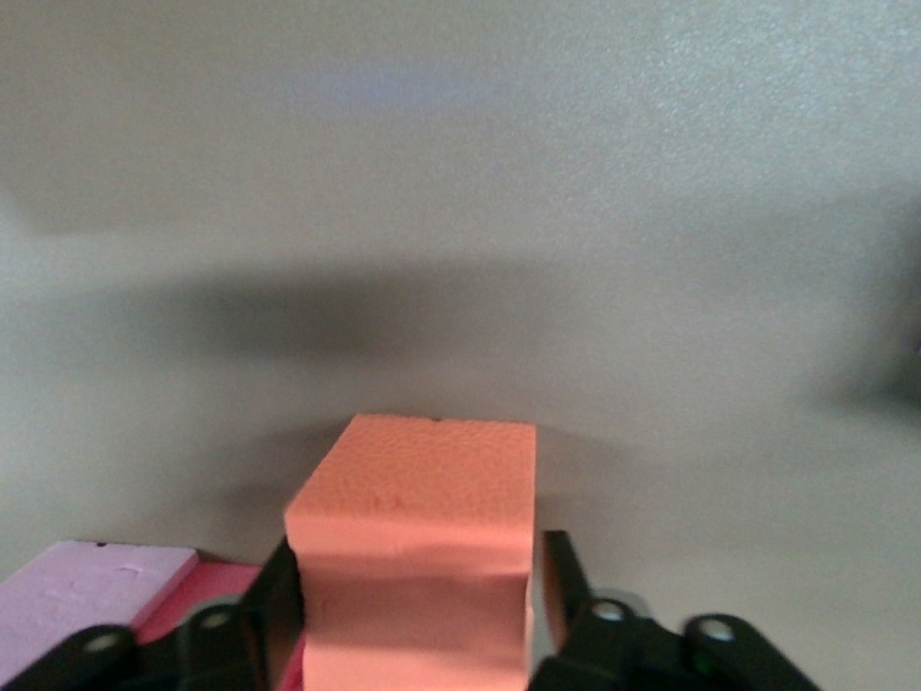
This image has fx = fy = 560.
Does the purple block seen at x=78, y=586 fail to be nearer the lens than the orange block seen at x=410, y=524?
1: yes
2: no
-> 1
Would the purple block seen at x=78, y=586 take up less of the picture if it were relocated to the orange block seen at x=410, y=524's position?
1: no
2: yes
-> 1
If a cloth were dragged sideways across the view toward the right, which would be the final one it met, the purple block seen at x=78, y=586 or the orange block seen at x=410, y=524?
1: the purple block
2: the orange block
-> 2
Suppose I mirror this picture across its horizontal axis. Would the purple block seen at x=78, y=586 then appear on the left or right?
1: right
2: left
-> 2
